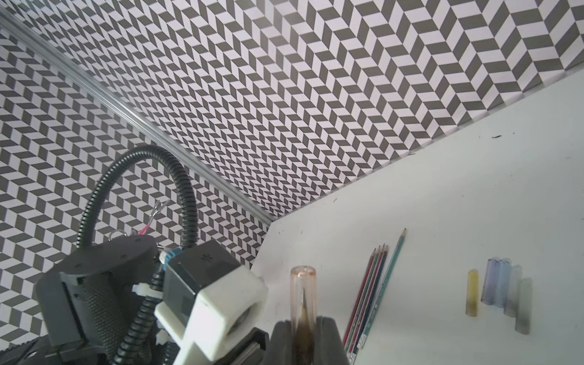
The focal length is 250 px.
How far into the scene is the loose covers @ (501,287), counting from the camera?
25.4 centimetres
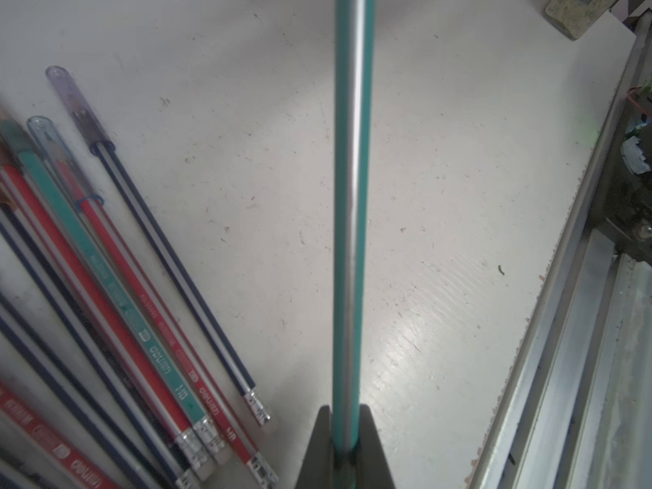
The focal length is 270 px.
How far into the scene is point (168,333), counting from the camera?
11.9 centimetres
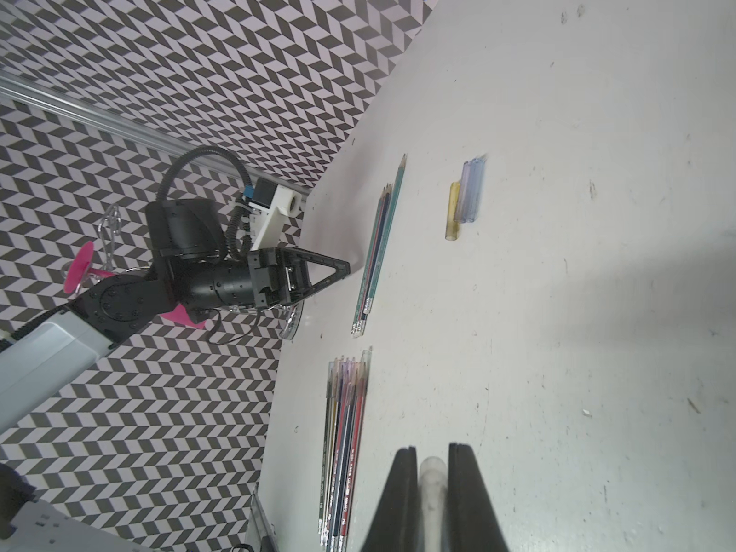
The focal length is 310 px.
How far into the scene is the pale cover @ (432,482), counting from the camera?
7.2 centimetres
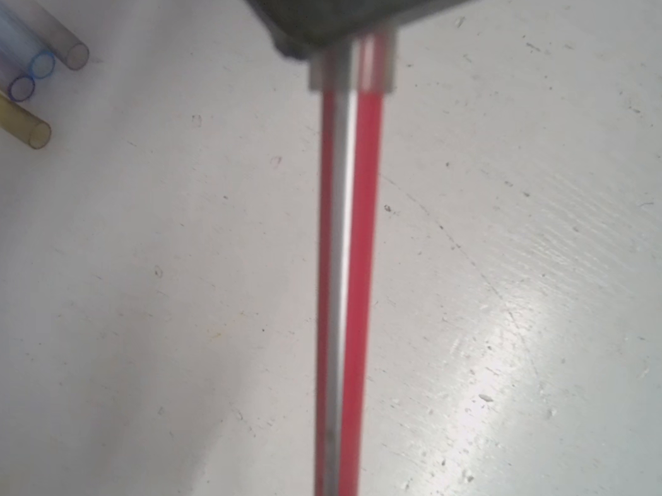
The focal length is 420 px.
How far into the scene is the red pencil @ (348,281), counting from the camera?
6.3 centimetres
